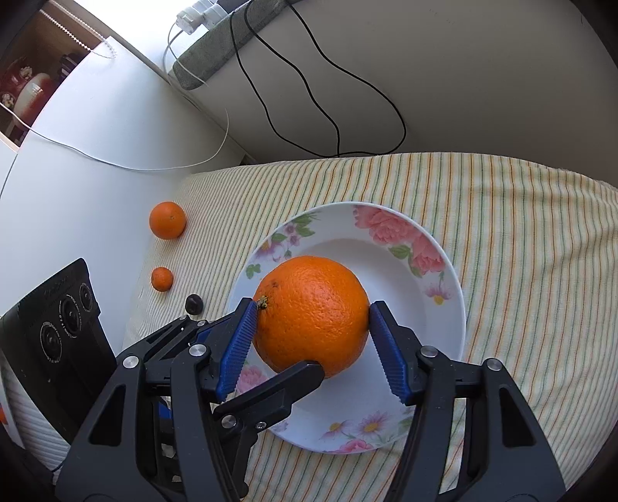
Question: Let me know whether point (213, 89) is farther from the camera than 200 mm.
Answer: Yes

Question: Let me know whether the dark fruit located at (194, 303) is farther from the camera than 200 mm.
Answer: Yes

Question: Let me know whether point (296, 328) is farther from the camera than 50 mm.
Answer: Yes

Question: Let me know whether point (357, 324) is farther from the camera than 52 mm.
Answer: Yes

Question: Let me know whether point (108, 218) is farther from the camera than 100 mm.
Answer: Yes

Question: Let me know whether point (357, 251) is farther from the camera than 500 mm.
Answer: No

